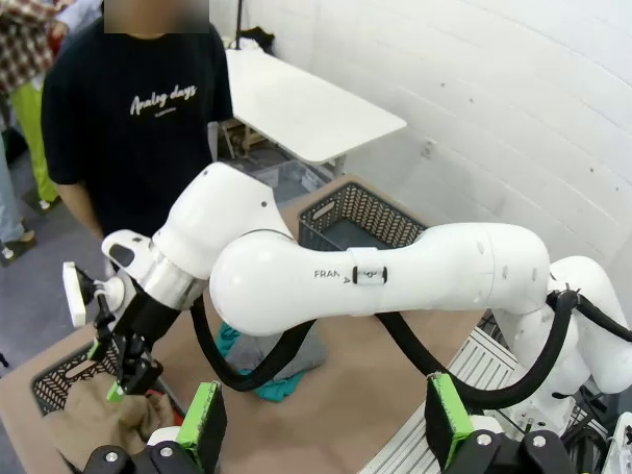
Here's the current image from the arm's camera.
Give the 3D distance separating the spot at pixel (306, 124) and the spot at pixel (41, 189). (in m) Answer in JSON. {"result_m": 1.86}
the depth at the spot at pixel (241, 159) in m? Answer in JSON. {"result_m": 2.65}
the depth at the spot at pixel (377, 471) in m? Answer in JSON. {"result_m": 0.60}
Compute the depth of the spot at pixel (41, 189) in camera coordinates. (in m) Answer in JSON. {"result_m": 1.99}
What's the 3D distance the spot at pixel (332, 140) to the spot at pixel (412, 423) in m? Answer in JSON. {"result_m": 0.98}
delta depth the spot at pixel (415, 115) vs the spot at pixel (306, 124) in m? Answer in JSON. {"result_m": 0.61}
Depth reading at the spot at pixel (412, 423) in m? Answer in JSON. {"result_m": 0.71}
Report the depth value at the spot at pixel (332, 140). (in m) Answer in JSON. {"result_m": 1.34}
